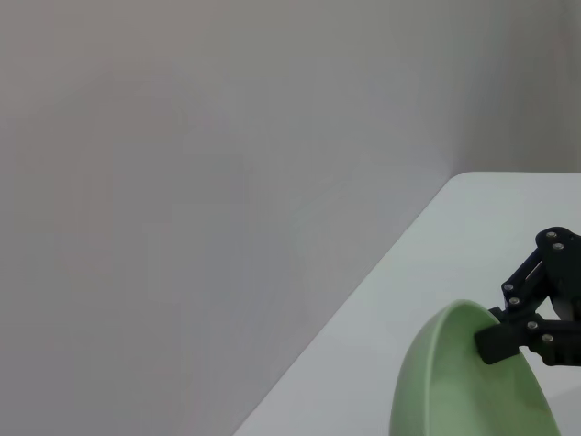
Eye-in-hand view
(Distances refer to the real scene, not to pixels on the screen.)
Q1. Now find how far the point at (486, 50) is from the point at (536, 194).
A1. 26.5 centimeters.

Q2. Which of the point at (486, 50) and the point at (108, 138) is at the front, depth-wise?
A2. The point at (108, 138).

Q3. Can you measure the point at (160, 238) to the point at (38, 411)?
A3. 15.4 centimeters.

